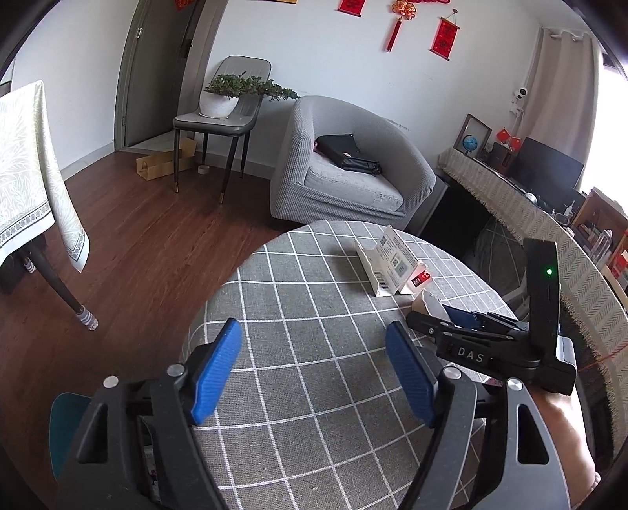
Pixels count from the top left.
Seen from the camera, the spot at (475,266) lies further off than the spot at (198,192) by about 0.20 m.
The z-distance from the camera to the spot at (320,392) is 0.16 m.
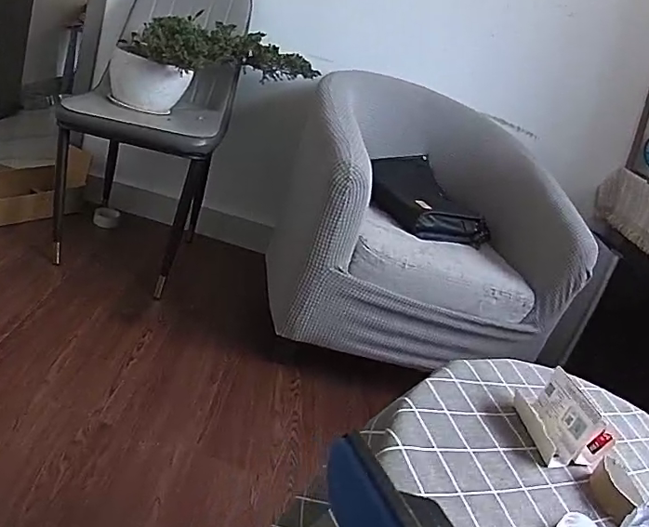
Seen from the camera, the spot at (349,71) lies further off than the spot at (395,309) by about 0.29 m.
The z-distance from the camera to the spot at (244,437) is 1.08 m.
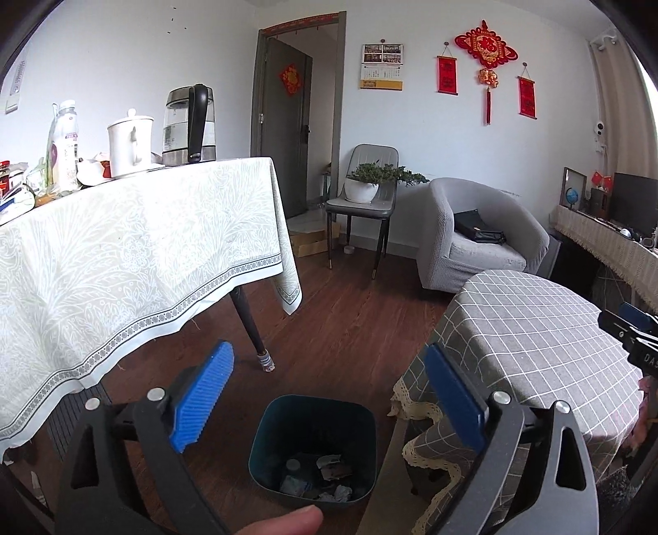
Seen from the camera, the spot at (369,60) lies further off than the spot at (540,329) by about 1.07 m.
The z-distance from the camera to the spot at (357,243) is 2.02 m.
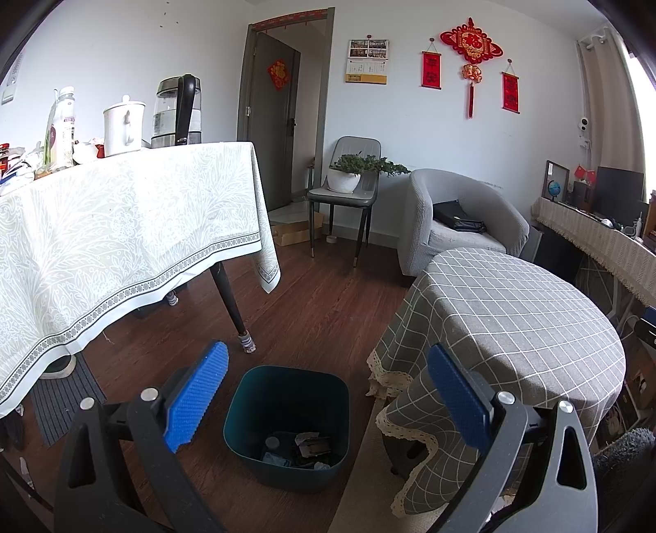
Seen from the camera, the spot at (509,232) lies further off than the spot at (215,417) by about 0.50 m.
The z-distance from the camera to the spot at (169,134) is 0.47 m.
